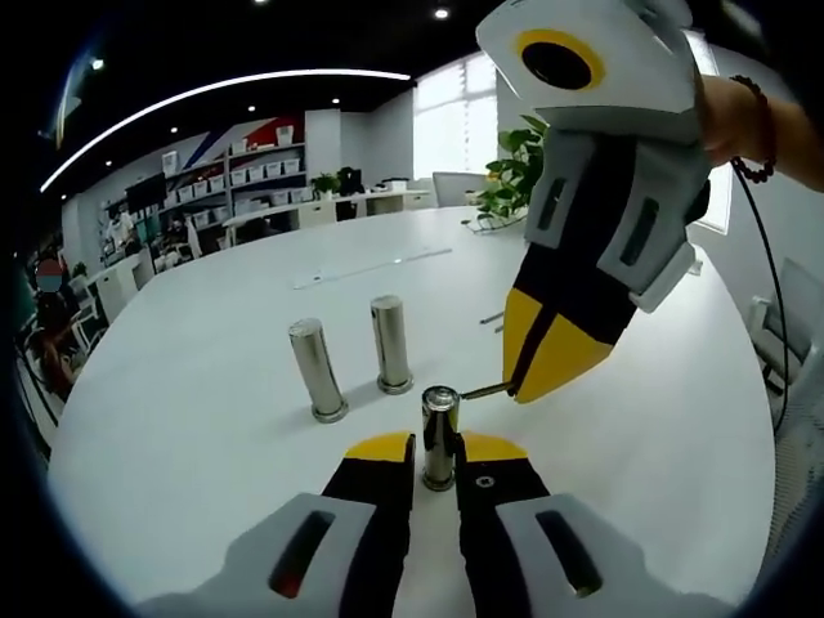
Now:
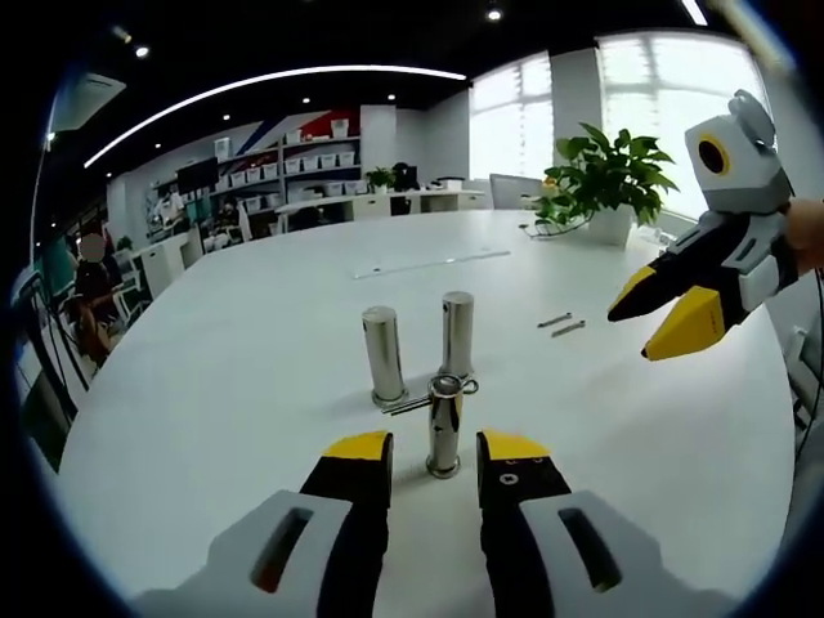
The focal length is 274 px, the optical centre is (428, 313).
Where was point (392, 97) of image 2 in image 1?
[336, 100]
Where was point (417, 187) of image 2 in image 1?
[362, 190]
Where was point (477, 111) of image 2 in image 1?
[421, 110]
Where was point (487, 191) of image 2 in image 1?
[431, 189]
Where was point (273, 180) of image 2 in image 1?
[220, 193]
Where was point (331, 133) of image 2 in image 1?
[276, 140]
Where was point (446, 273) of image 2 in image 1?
[387, 276]
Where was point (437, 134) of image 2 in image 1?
[381, 136]
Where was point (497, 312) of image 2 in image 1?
[438, 311]
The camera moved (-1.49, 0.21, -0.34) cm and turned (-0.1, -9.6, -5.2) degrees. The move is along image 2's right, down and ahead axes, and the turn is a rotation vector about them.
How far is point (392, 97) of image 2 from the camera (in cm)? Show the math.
In image 1: (336, 100)
Lens distortion: too large to triangulate
Depth by eye ≈ 431.0 cm
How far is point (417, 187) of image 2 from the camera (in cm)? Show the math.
In image 1: (362, 190)
Lens distortion: too large to triangulate
Depth by eye ≈ 361.0 cm
